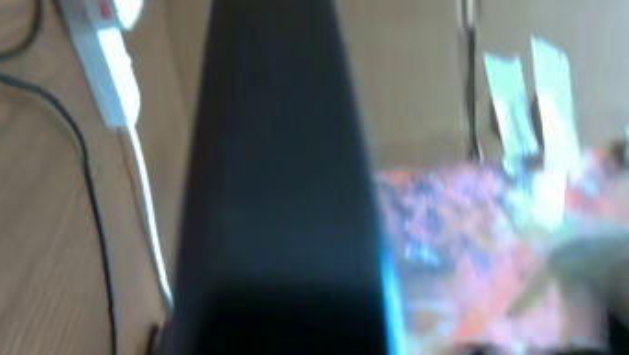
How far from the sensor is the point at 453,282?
44.95 inches

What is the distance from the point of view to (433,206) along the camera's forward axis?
1.061m

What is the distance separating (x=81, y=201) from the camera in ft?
1.479

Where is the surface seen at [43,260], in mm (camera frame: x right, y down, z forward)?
(-179, 55, 376)

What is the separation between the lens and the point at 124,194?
1.833ft

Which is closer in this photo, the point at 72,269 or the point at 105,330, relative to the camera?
the point at 72,269

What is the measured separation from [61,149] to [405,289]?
0.829 m

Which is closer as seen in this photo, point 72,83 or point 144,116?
point 72,83

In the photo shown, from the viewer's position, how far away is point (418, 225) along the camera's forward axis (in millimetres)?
1077

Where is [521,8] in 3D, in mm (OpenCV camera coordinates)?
(295, -247, 907)

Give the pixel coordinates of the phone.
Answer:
(282,175)

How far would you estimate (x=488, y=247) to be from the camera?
3.632 feet

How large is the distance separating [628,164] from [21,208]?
3.179 ft

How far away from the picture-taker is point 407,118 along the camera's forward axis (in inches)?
38.25

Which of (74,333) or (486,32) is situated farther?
(486,32)

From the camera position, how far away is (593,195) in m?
1.068

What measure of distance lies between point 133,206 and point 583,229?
817 mm

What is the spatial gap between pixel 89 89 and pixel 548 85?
2.374 feet
